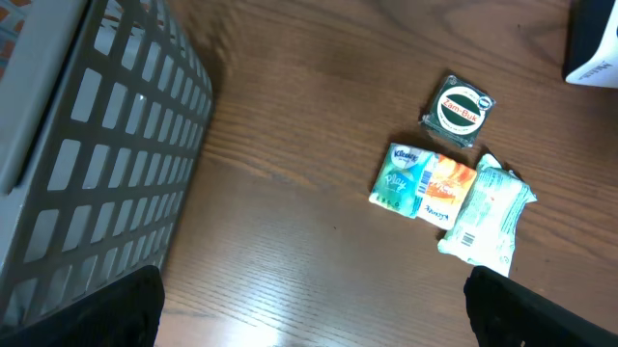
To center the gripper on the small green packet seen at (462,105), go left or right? right
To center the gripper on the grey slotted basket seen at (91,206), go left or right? left
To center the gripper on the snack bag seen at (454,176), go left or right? right
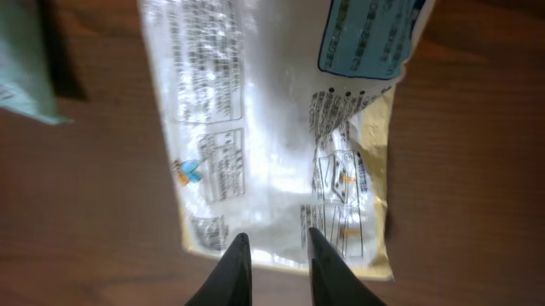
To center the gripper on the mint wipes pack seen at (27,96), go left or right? left
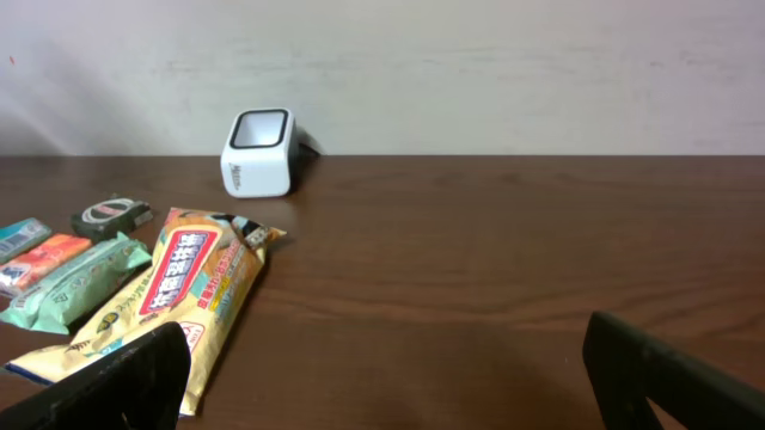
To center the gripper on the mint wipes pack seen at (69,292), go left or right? left
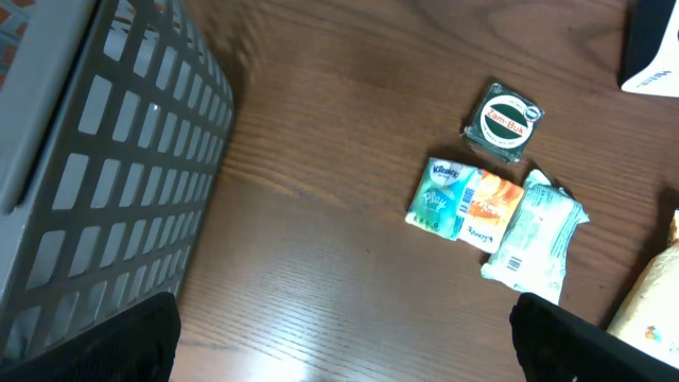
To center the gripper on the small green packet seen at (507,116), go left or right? right
